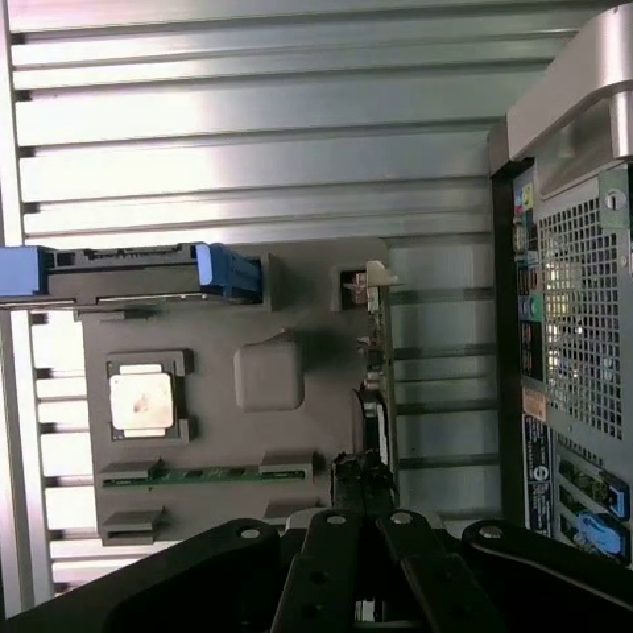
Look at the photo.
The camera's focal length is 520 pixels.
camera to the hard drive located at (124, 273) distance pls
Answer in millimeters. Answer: 215 mm
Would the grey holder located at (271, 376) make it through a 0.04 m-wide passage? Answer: Yes
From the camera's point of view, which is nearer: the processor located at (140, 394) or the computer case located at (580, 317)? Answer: The computer case
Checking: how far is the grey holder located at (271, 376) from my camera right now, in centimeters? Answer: 22.5 cm
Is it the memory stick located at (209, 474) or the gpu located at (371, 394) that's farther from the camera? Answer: The memory stick
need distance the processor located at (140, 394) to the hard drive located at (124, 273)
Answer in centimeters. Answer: 16.1 cm
